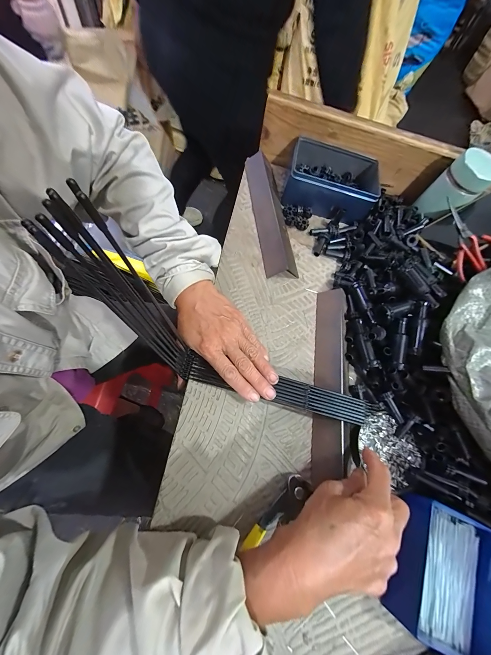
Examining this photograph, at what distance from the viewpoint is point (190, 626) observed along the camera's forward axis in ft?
0.516

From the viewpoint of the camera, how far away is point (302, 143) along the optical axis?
428mm

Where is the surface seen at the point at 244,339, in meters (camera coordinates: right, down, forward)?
(-0.001, 0.015, 0.305)

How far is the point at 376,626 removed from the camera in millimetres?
244

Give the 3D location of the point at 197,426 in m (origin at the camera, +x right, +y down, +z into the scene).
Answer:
(-0.053, 0.110, 0.279)

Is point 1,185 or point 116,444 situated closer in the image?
point 1,185

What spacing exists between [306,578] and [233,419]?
0.474 feet

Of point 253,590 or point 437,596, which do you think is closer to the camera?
point 253,590

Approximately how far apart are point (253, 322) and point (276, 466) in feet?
0.569

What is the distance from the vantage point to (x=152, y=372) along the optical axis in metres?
1.007

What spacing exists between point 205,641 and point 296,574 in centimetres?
6.7

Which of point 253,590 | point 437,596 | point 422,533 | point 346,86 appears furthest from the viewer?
point 346,86

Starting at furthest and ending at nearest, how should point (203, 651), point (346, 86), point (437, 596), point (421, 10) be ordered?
point (421, 10) > point (346, 86) > point (437, 596) > point (203, 651)

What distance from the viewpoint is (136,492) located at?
419 mm

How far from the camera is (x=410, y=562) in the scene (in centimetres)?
26.3

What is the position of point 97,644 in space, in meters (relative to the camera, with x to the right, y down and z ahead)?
(-0.092, 0.197, 0.155)

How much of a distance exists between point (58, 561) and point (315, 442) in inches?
9.87

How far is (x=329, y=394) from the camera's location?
291 mm

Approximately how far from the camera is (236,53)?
525 millimetres

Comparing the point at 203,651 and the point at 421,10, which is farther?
the point at 421,10

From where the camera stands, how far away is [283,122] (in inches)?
15.96

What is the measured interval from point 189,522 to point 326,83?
0.982 metres

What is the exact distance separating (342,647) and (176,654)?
0.180 m
